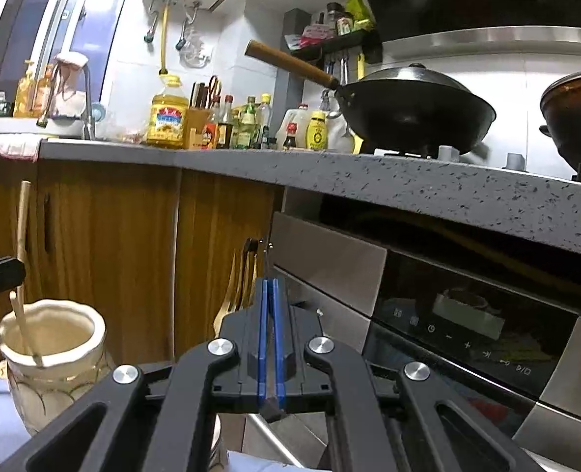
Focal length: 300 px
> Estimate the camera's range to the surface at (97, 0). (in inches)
36.8 in.
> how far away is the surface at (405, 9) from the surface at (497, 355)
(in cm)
89.4 cm.
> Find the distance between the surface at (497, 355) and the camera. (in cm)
19.2 cm.
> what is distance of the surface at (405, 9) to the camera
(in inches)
25.6 in.
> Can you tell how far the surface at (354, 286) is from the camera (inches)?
12.5 in.
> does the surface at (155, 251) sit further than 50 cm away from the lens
Yes.
